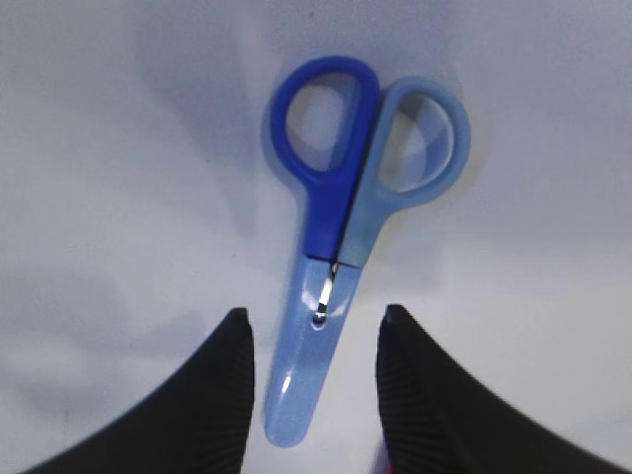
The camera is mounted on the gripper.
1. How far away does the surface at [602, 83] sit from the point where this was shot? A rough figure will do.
~0.13 meters
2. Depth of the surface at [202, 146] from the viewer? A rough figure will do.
~0.14 meters
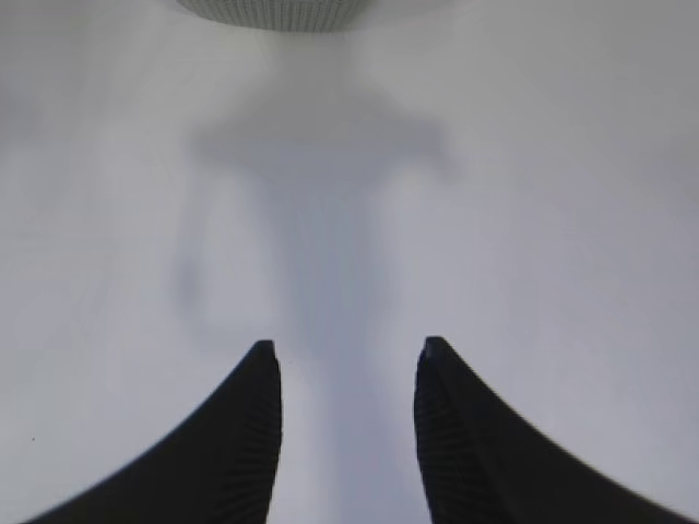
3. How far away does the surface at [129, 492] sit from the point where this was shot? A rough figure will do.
~0.07 meters
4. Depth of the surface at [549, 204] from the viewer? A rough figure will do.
~0.39 meters
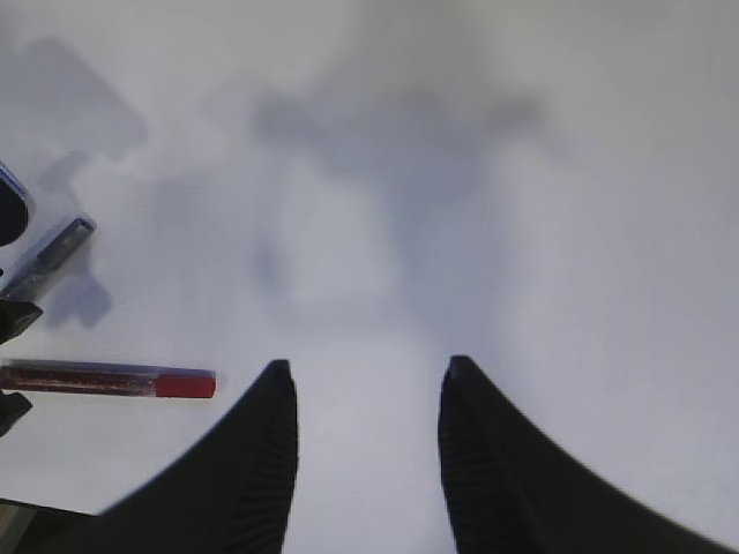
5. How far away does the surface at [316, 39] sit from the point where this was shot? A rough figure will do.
~0.35 meters
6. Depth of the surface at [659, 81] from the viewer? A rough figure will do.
~0.35 meters
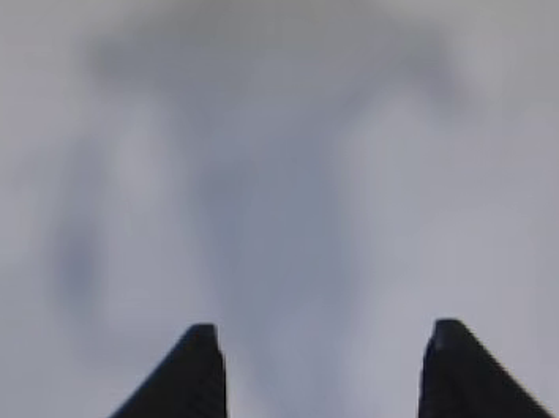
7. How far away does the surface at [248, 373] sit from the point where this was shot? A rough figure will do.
~0.37 meters
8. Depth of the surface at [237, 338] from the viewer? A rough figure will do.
~0.37 meters
